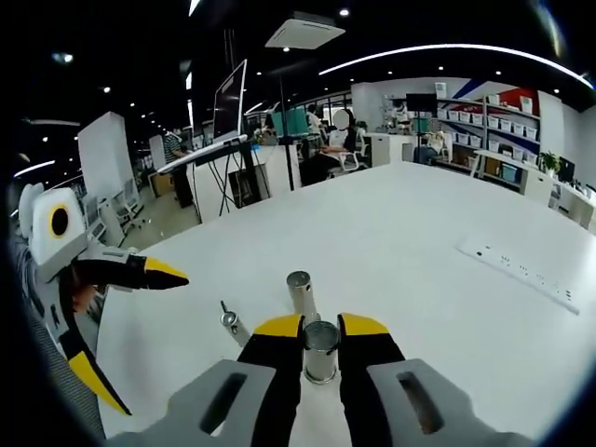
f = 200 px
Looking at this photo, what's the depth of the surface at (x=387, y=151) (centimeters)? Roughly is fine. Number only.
294
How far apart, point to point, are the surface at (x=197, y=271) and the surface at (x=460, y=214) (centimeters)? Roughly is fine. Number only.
53
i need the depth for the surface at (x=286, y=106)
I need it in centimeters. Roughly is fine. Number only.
148
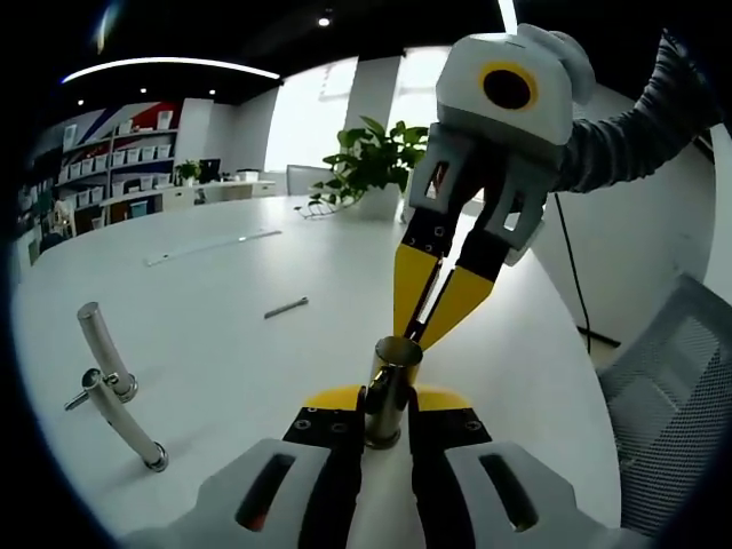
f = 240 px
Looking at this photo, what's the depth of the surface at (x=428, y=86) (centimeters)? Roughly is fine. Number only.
210
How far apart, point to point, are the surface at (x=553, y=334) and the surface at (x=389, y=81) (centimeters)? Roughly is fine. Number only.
313
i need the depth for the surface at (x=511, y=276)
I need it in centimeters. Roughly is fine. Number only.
46
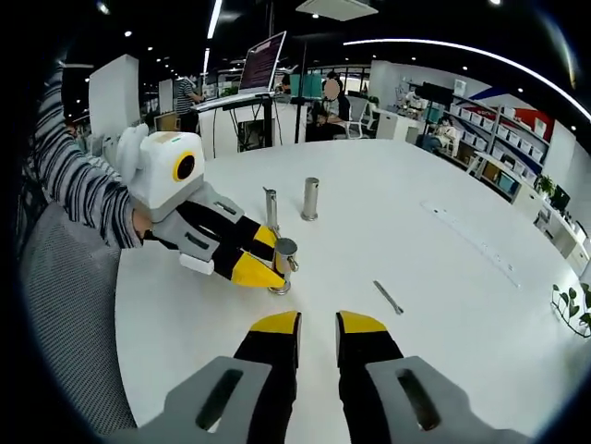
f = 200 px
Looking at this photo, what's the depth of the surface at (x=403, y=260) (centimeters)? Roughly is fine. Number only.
25
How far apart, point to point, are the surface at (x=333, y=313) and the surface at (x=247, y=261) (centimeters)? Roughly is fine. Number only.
10
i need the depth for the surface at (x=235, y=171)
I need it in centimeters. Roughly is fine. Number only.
43
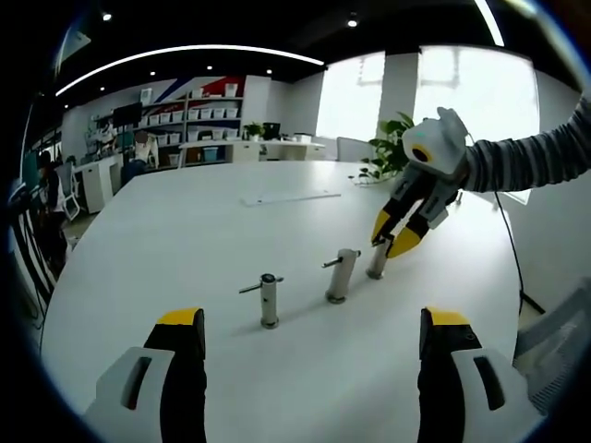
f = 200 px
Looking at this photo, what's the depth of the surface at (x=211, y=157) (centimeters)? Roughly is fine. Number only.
414
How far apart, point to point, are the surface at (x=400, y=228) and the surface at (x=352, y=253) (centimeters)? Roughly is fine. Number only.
29
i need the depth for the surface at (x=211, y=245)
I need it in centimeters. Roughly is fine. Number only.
28
